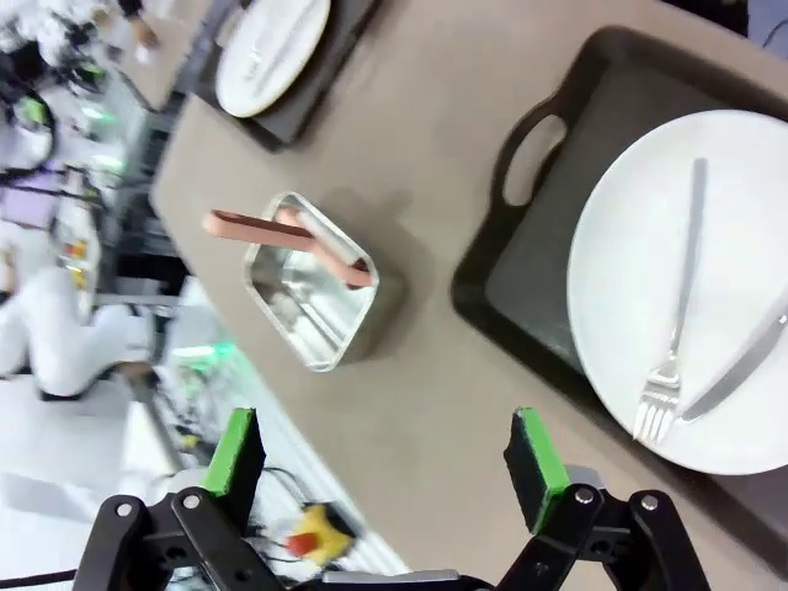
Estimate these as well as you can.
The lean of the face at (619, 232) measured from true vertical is 71 deg.
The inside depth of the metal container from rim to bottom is 55 millimetres.
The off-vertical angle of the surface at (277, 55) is 86 deg.
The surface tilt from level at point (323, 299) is 0 deg.
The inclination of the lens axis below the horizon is 53 deg.
